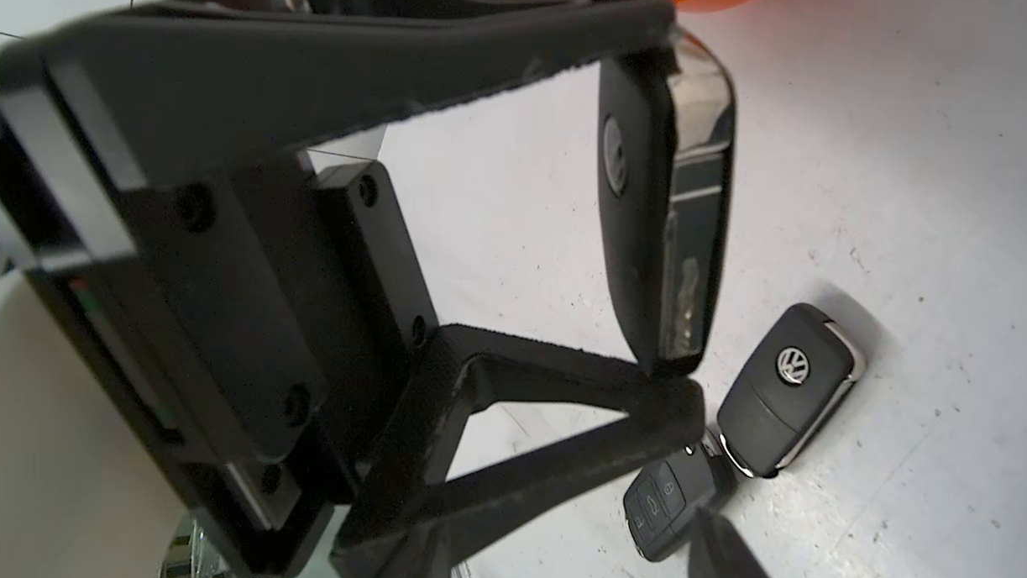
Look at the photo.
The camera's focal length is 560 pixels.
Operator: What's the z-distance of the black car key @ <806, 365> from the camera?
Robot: Somewhere near 20.8cm.
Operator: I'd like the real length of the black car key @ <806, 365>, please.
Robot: Approximately 6.7cm.
